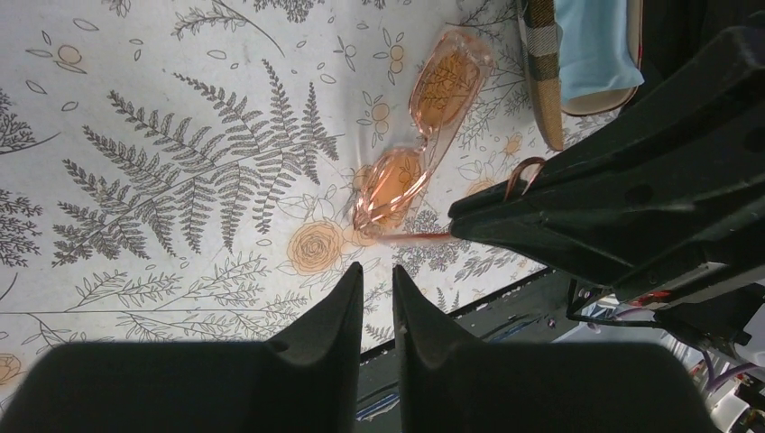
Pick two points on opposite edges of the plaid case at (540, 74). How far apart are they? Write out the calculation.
Physical size ≈ 2.0 cm
Edges: (526, 76), (558, 72)
Apparent size = √((558 − 526)² + (76 − 72)²) = 32 px
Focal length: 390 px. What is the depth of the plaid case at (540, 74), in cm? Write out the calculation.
Depth = focal length × physical size / apparent size = 390 × 2.0 / 32 = 24.4 cm
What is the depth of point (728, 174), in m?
0.111
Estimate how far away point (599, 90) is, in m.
0.306
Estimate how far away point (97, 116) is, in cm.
17.5
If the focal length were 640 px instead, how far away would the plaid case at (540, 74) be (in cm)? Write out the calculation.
Depth = focal length × physical size / apparent size = 640 × 2.0 / 32 = 40.0 cm
